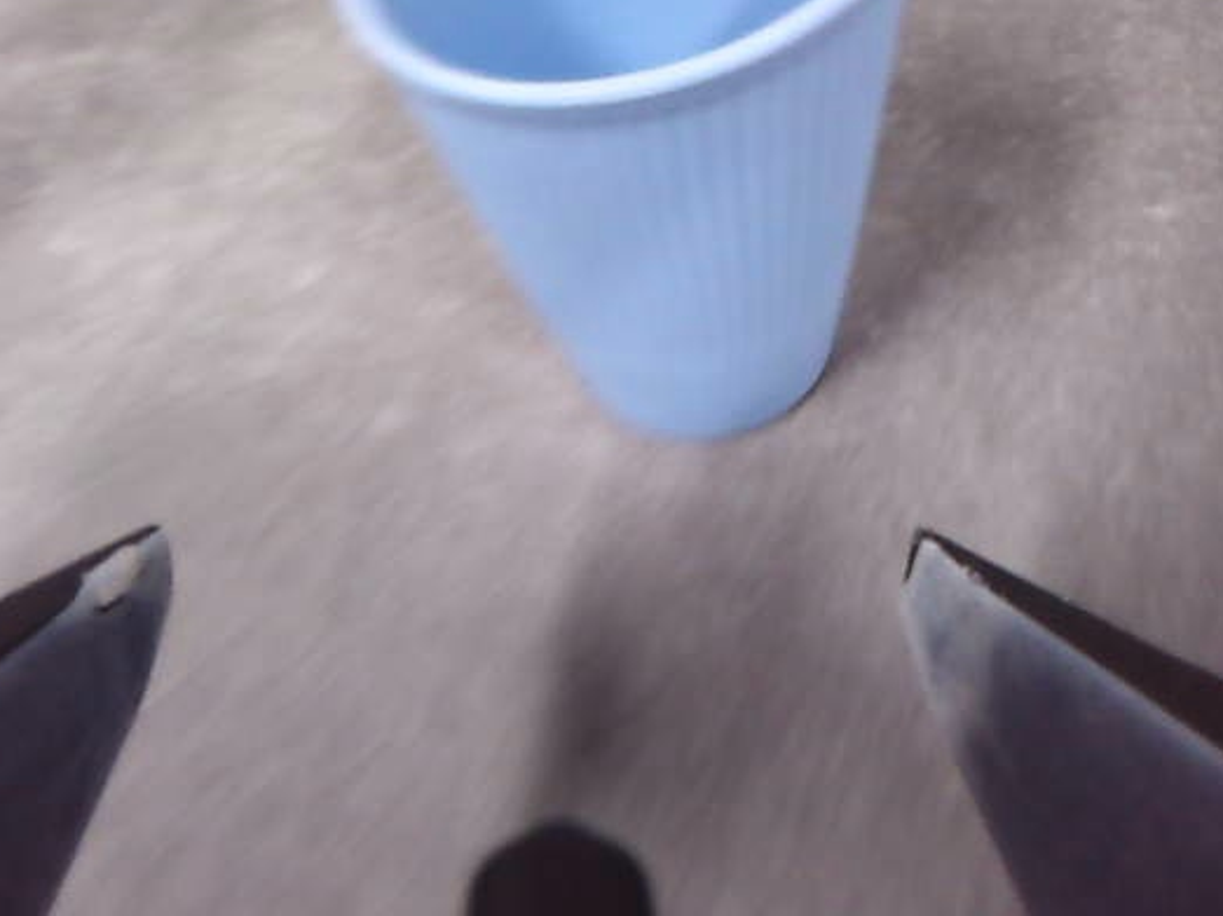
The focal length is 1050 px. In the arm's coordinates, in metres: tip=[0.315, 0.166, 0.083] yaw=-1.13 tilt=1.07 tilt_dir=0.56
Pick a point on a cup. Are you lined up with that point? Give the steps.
Cup: at (626, 1)
Where the gripper would land, going straight down: (617, 743)
Error right in the picture ≈ 0.017 m
Error up in the picture ≈ 0.106 m
Picture right, in the arm's axes = (cos(yaw), sin(yaw)) = (cos(-1.13), sin(-1.13)) = (0.427, -0.904)
Picture up, in the arm's axes = (-sin(yaw), cos(yaw)) = (0.904, 0.427)
Move = error right × picture right + error up × picture up = 0.017 × (0.427, -0.904) + 0.106 × (0.904, 0.427) = (0.103, 0.030) m
New position = tip + move = (0.315, 0.166) + (0.103, 0.030) = (0.418, 0.196) m
Distance to move = √(0.103² + 0.030²) = 0.107 m
Lined up (within 0.02 m)? 0.107 ≥ 0.02, so no
